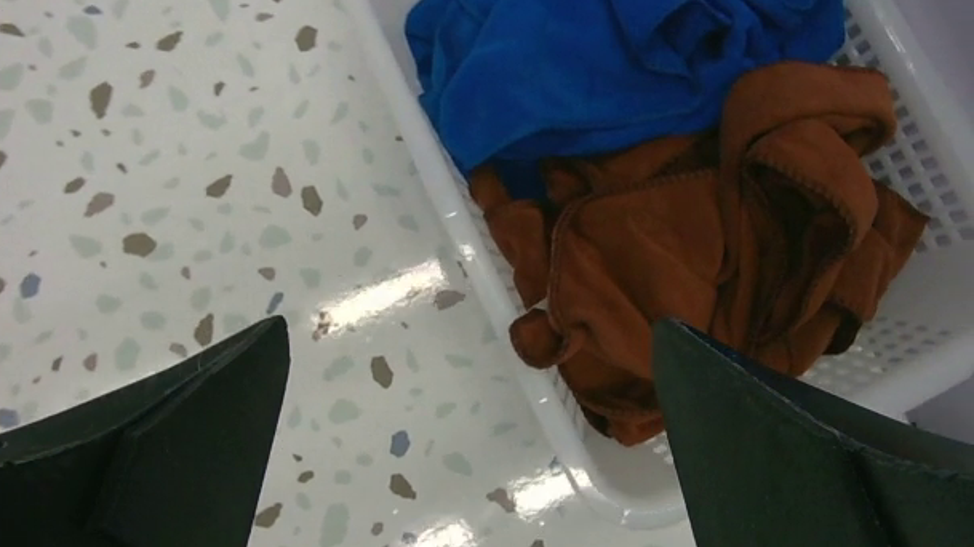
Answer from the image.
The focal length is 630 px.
fingertip approach distance the cloth at (752, 229) ... 14 cm.
lateral move to align with the cloth at (752, 229) ... Right by 15 cm.
end effector to the white basket at (915, 352) axial ... 9 cm.
lateral correction for the white basket at (915, 352) ... Right.
